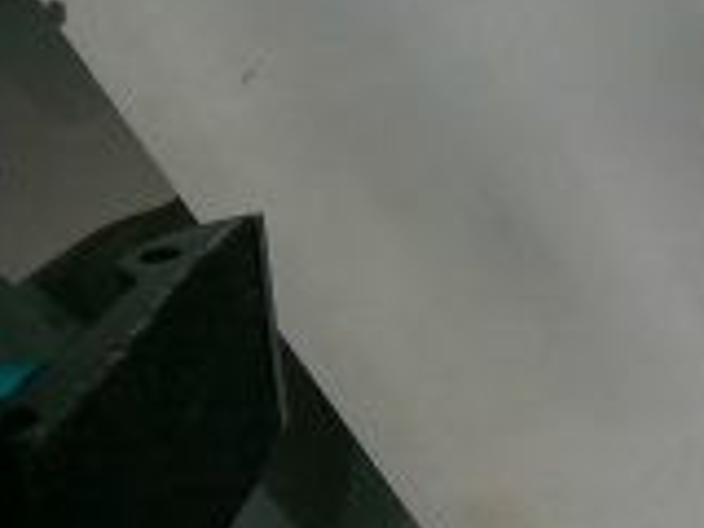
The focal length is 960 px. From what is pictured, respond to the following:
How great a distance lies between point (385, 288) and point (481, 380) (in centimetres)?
2.1

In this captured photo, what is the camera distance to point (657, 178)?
13.3 centimetres

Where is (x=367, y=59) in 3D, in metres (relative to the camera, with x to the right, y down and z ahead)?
(0.003, -0.028, 0.135)

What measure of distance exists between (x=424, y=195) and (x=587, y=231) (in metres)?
0.024

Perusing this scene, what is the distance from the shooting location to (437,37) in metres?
0.132

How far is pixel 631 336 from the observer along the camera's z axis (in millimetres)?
142

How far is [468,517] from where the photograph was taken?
0.157 meters

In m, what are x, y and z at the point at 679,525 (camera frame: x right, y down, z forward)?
(0.054, 0.043, 0.152)

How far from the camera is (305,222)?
0.144 m

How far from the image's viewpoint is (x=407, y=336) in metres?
0.148

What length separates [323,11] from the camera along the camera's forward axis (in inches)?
5.25

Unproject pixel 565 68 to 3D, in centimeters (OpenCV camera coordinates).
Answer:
(3.0, -2.7, 13.0)

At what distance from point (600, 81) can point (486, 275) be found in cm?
3.3

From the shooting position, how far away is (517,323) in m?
0.144

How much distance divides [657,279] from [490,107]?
0.036 metres

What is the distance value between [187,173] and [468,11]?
0.047 meters

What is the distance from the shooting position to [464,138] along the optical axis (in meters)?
0.136

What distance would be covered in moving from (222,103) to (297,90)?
11 millimetres
